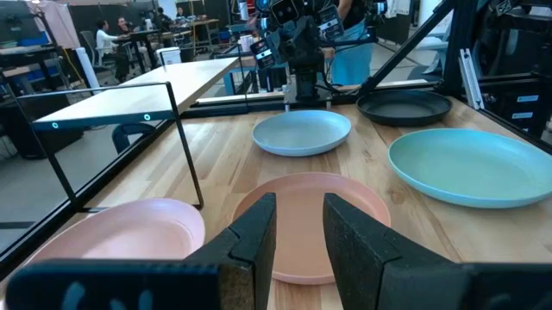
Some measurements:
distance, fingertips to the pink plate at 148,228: 33.4cm
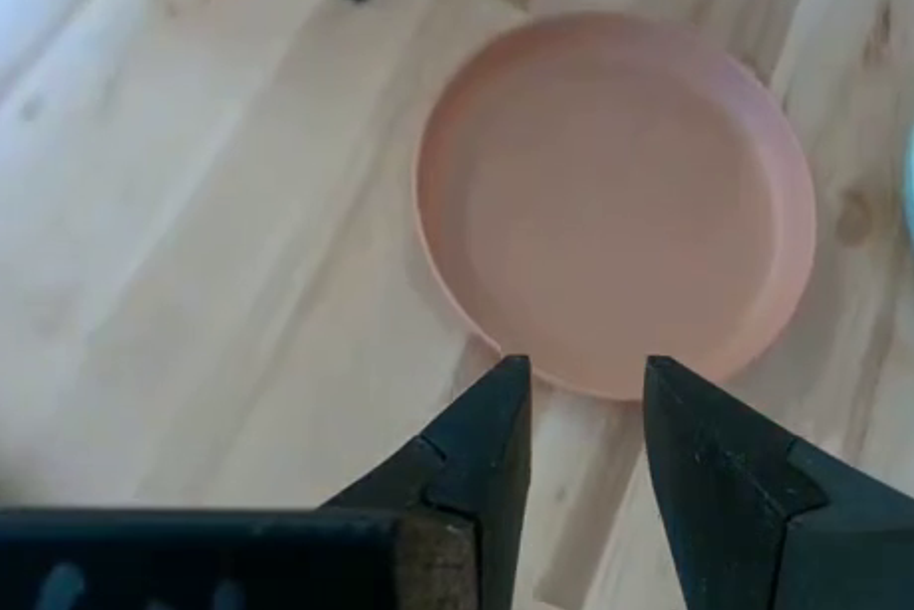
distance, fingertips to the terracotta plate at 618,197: 21.1cm
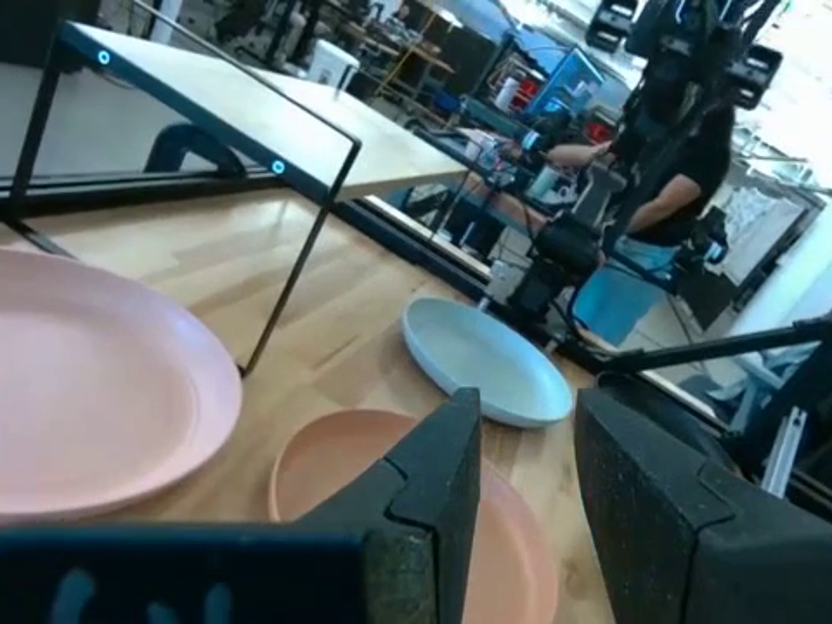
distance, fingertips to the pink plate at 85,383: 31.0cm
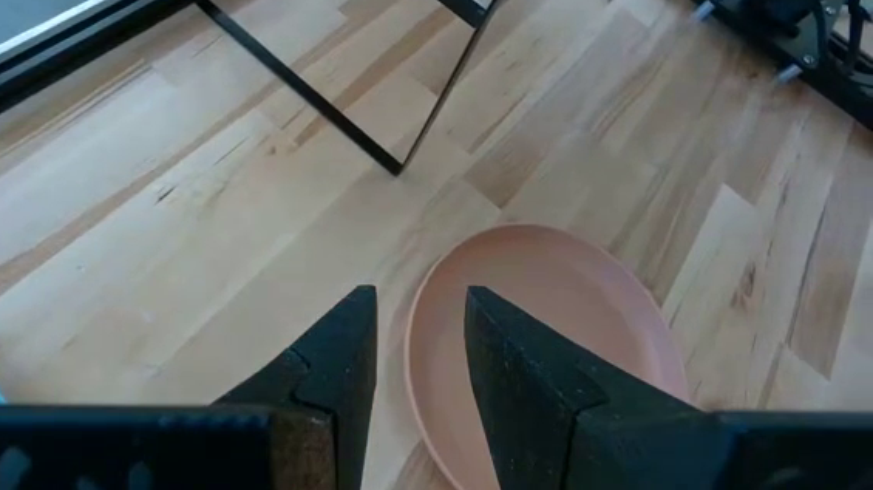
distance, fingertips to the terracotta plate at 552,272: 26.8cm
